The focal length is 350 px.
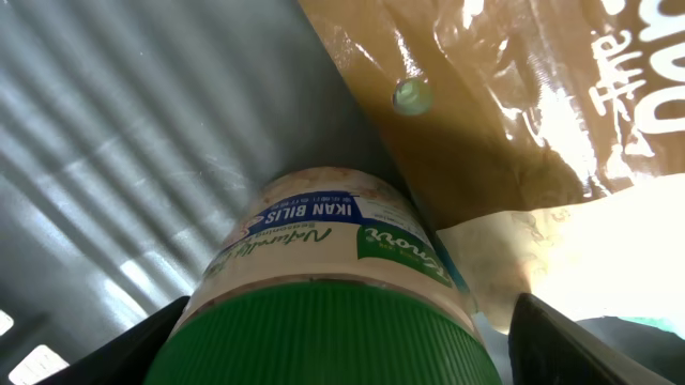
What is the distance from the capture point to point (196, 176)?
0.12 meters

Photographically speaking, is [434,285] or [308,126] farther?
[308,126]

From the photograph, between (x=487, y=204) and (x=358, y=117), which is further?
(x=358, y=117)

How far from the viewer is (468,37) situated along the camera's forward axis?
0.06 m

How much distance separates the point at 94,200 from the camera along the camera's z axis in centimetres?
11.7

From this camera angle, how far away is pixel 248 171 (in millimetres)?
114

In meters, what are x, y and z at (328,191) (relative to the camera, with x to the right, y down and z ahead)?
(-0.004, -0.001, 0.091)

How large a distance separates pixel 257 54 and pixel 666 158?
97 millimetres

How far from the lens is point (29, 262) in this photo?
119 mm

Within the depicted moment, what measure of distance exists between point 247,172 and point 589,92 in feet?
0.30

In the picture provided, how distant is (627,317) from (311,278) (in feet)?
0.27

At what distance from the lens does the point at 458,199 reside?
0.08 m

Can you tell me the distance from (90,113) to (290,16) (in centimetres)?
6.8

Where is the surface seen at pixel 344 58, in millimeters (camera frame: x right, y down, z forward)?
(0, -28, 72)

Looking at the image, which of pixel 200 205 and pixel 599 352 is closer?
pixel 599 352

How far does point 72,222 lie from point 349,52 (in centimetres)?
11.4

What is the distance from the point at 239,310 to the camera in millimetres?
60

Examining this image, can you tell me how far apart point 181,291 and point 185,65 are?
8.2 cm

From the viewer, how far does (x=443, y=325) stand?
0.06 metres

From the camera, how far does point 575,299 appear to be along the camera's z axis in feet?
0.28

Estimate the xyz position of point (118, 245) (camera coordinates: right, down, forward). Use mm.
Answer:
(-81, 18, 123)
